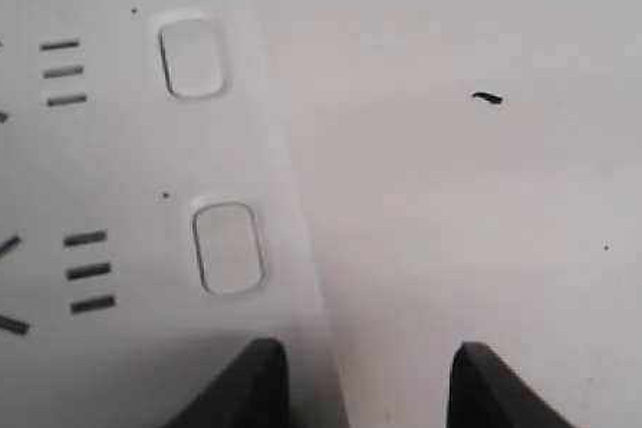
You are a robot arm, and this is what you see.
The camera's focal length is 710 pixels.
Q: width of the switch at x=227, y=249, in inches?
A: 0.5 in.
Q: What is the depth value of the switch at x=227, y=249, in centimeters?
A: 13.5 cm.
